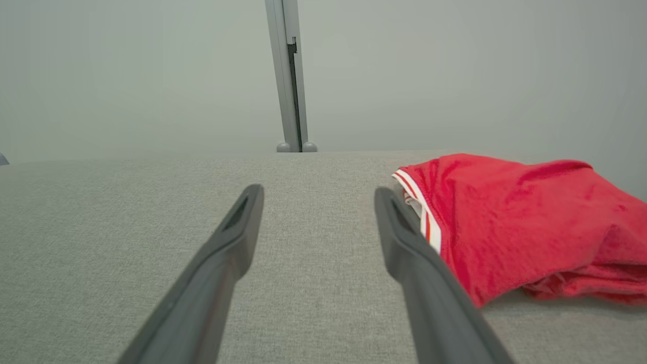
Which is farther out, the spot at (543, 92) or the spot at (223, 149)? The spot at (223, 149) sits farther back.
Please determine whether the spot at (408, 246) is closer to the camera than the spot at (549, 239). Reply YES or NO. YES
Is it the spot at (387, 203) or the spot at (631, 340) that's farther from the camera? The spot at (631, 340), it's more distant.
